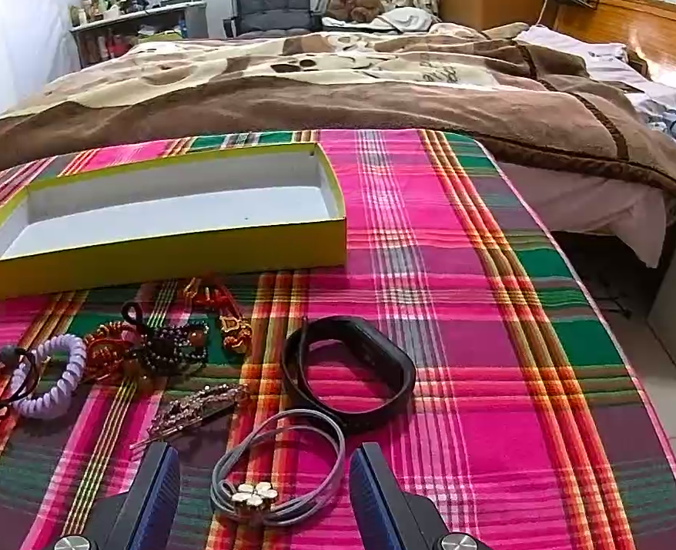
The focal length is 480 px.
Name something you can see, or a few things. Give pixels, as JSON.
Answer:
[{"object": "grey flower hair tie", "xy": [276, 483]}]

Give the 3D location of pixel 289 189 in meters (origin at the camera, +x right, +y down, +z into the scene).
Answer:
(-0.039, -0.072, 0.396)

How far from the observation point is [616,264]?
121.8 centimetres

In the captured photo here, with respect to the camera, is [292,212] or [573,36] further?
[573,36]

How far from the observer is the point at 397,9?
2556 mm

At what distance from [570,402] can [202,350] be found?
0.19 meters

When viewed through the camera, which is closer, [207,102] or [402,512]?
[402,512]

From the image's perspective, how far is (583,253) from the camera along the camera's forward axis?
48.68 inches

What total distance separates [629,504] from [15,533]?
10.37 inches

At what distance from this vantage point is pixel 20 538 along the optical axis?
13.7 cm

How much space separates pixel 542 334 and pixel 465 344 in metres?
0.05

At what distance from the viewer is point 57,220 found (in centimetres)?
37.1

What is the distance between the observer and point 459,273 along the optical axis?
0.966ft

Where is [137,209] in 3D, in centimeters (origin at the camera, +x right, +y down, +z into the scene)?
(-16.8, -6.0, 37.7)

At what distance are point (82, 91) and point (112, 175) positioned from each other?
0.79 m

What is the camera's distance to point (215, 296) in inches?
10.54

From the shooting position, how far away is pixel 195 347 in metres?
0.24

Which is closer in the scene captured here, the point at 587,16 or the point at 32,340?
the point at 32,340
